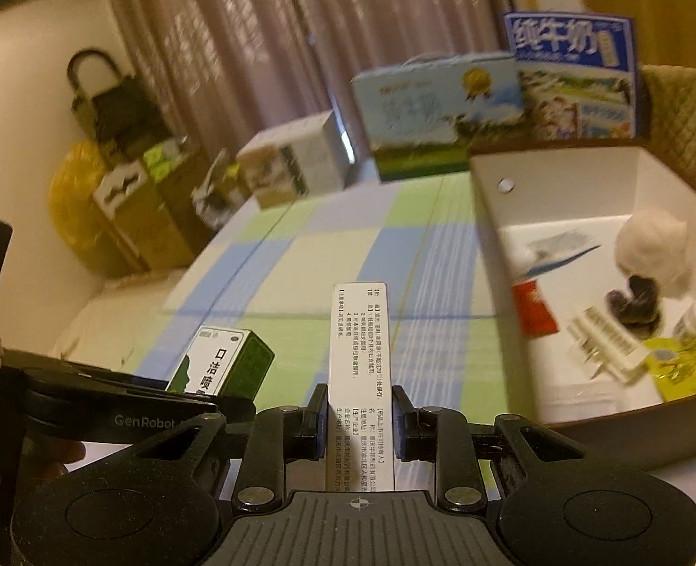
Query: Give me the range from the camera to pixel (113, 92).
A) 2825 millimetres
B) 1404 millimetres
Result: B)
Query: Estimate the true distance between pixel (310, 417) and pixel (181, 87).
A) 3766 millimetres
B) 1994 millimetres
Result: B)
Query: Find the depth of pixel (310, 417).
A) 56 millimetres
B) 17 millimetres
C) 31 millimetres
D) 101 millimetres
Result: D)
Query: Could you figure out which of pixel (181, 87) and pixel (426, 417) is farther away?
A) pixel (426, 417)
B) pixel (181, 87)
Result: B)
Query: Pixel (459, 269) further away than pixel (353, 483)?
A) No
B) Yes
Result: B)
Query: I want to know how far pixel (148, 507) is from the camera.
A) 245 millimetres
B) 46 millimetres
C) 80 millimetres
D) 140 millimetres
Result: B)
